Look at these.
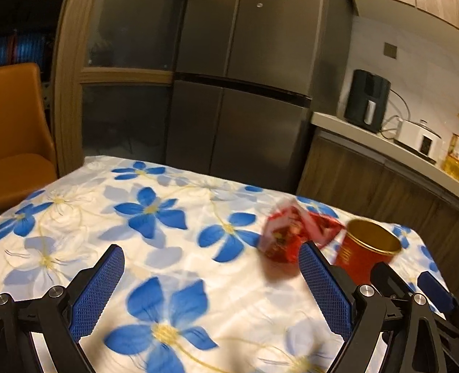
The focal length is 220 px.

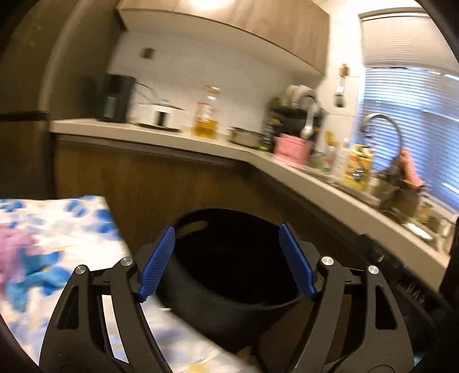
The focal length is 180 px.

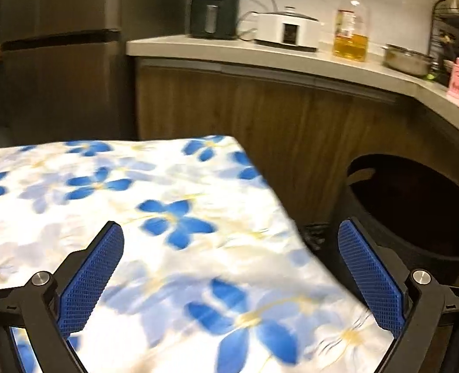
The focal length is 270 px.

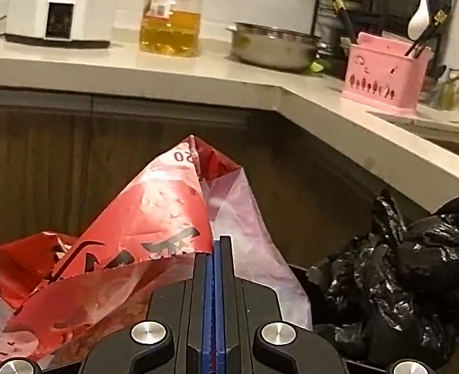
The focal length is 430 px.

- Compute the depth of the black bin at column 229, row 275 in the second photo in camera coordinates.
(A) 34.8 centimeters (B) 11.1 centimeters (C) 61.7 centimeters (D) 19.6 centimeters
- (A)
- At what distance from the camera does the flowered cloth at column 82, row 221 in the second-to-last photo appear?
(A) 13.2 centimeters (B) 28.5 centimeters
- (B)
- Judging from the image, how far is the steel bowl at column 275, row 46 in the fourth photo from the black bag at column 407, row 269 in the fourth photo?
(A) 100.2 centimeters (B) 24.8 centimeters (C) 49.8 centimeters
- (A)
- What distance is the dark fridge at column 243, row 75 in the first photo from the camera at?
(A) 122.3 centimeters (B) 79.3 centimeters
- (B)
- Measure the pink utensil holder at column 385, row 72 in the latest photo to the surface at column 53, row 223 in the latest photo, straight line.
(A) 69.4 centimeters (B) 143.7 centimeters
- (A)
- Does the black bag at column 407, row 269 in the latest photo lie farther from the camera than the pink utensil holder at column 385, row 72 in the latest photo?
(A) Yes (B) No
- (B)
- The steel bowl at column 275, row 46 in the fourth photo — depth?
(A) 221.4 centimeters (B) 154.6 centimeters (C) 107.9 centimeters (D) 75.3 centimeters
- (C)
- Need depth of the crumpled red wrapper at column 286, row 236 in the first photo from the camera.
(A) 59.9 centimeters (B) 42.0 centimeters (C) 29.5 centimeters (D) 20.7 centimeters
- (D)
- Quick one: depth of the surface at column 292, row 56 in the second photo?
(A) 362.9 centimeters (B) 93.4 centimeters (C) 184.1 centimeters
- (B)
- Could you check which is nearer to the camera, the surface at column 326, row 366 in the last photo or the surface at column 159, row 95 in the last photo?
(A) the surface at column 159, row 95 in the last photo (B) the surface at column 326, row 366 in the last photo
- (B)
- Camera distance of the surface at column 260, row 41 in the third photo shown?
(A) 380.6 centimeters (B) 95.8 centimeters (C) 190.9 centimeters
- (B)
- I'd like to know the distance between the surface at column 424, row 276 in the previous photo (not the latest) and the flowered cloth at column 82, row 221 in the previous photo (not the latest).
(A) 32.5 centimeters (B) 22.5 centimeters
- (A)
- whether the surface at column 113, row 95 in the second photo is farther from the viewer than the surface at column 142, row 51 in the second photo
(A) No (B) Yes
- (A)
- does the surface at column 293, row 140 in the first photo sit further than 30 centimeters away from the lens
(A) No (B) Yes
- (B)
